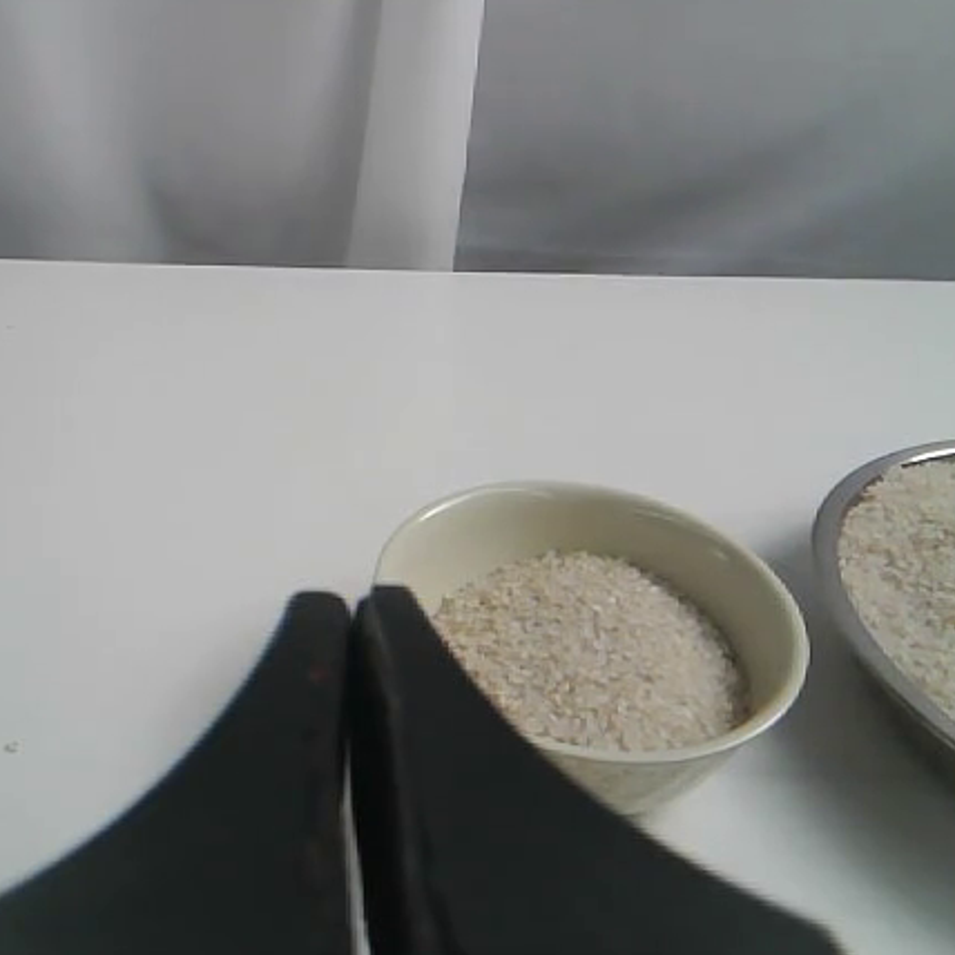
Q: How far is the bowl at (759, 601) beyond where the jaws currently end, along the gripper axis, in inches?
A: 8.0 inches
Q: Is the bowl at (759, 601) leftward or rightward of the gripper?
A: right
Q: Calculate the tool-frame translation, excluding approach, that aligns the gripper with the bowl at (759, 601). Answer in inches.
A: right 5.1 inches, then down 4.0 inches
